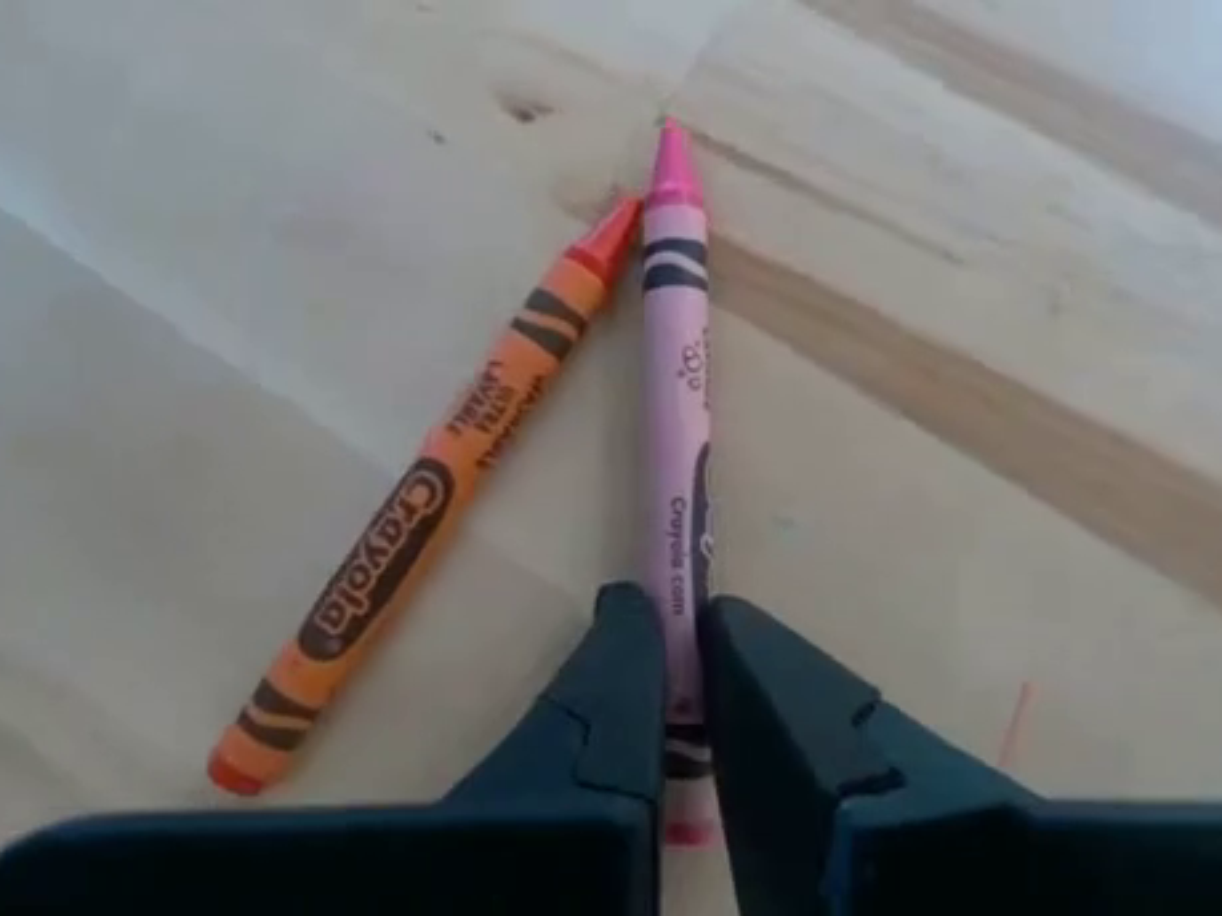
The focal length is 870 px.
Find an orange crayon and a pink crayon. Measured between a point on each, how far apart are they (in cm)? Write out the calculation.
Orange crayon: at (419, 520), depth ≈ 10.7 cm
Pink crayon: at (674, 376), depth ≈ 10.6 cm
Difference across the image ≈ 3.6 cm
Depth difference = 10.7 - 10.6 = 0.1 cm
Distance = sqrt(difference across the image^2 + depth difference^2) = sqrt(3.6^2 + 0.1^2) = 3.6 cm
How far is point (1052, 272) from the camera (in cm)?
11.2
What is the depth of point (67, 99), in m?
0.123
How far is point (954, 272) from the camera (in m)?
0.112
